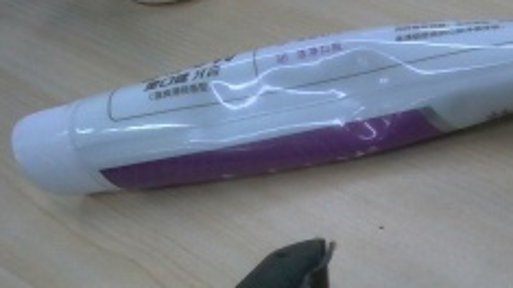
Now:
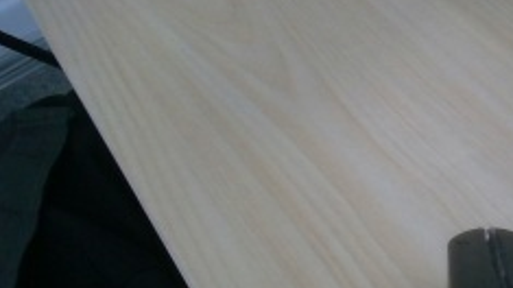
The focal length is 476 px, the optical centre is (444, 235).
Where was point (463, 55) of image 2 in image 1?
hidden
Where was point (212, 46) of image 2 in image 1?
out of view
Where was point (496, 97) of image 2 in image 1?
hidden
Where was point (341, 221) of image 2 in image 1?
out of view
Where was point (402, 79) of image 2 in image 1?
hidden
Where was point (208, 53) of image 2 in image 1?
out of view
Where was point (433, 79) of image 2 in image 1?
hidden
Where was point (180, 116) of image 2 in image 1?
out of view
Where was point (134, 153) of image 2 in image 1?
out of view
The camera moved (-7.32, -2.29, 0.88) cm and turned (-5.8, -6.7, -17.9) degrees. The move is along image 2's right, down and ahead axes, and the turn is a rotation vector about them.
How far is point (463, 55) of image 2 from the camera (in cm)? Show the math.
Match in image 1: hidden, so can't triangulate
Depth: about 17.3 cm
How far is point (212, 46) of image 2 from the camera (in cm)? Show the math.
Match in image 1: out of view, so can't triangulate
Depth: about 18.7 cm
